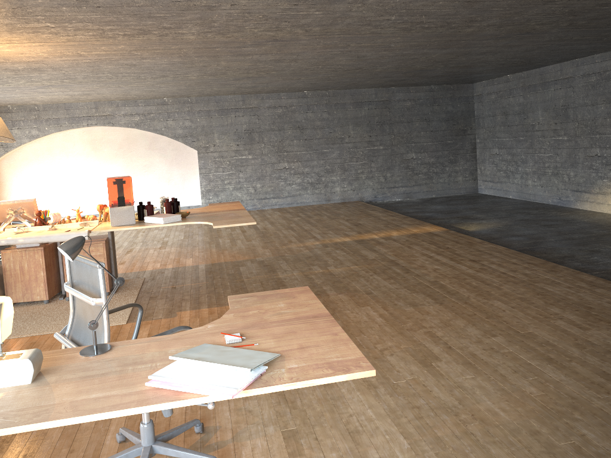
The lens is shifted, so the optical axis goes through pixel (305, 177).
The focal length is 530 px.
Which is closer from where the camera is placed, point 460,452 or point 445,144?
point 460,452

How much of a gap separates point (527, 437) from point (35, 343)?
351 cm

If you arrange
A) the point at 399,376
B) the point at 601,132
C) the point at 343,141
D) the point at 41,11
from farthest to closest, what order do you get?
the point at 343,141, the point at 601,132, the point at 41,11, the point at 399,376

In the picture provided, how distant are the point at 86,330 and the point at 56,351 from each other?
0.32 meters

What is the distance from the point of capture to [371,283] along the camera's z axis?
201 inches

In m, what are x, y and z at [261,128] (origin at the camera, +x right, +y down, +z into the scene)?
(-0.97, -1.07, 11.45)

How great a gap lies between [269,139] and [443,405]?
29.9ft

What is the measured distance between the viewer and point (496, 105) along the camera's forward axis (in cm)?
1155

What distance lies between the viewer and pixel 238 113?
37.2ft

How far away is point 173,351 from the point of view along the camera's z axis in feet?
5.85

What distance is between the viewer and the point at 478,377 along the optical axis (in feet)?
9.90

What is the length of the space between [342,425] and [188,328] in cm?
100

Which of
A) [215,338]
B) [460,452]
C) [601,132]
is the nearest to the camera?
[215,338]

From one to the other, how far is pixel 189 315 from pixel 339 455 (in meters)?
2.42

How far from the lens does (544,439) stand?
238cm

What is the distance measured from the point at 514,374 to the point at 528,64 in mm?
7503

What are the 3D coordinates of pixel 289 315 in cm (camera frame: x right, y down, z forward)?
(-6, 54, 208)

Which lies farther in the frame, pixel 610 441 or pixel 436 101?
pixel 436 101

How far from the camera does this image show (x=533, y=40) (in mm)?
6798

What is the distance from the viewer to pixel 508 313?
13.2 ft

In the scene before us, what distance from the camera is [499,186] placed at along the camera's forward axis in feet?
38.3

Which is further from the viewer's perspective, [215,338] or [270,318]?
[270,318]

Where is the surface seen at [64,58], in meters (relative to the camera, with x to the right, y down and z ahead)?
(-2.69, -1.33, 5.86)
